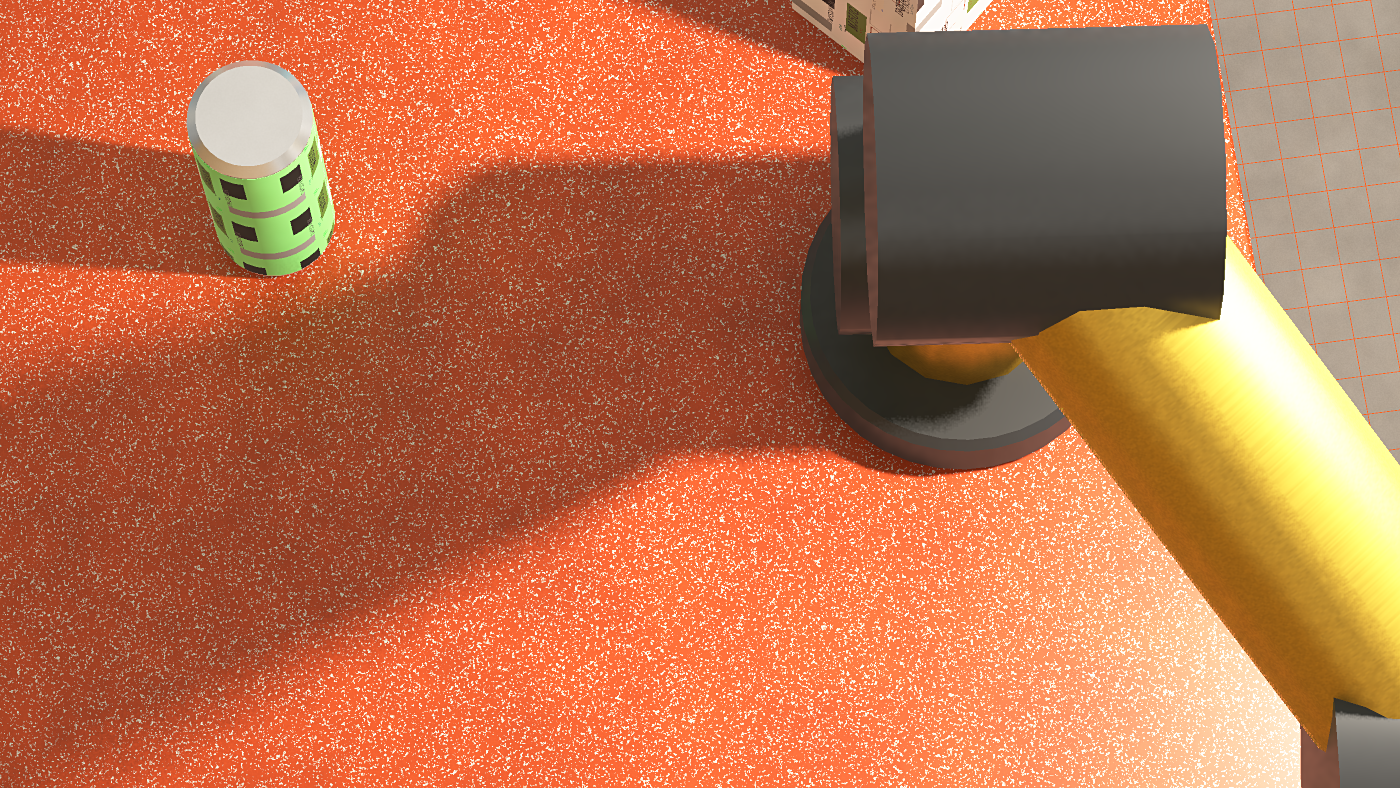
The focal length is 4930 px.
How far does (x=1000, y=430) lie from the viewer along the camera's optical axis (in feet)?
6.97

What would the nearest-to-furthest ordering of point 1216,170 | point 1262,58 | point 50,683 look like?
point 1216,170 < point 50,683 < point 1262,58

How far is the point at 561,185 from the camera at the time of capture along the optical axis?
2.20 metres

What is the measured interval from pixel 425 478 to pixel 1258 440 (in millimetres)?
584

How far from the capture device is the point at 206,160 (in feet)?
6.76

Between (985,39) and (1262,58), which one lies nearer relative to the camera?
(985,39)

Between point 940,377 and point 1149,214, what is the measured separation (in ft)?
1.66

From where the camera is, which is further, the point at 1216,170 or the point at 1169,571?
the point at 1169,571

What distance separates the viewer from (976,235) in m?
1.63

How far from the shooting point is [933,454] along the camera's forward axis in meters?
2.13

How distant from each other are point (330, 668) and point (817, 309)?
26.2 cm

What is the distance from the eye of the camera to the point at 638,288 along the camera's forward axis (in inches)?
85.89

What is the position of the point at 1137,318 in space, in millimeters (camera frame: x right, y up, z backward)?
(146, 25, -1648)

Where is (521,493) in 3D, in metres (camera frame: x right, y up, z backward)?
(-0.078, -0.043, -2.153)

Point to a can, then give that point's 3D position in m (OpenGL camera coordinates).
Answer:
(261, 167), at (-0.183, 0.095, -2.058)

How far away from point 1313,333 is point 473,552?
3.195 feet

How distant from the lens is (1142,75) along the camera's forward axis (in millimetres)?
1637

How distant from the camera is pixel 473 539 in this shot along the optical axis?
2147 millimetres
